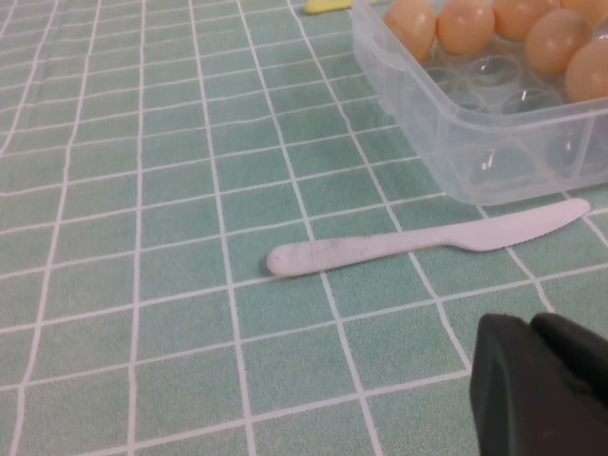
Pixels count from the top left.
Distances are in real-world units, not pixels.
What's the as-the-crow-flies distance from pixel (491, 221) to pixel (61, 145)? Approx. 30.4 centimetres
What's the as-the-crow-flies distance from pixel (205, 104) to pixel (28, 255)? Approx. 17.9 centimetres
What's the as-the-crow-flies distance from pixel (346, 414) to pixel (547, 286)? Approx. 11.5 centimetres
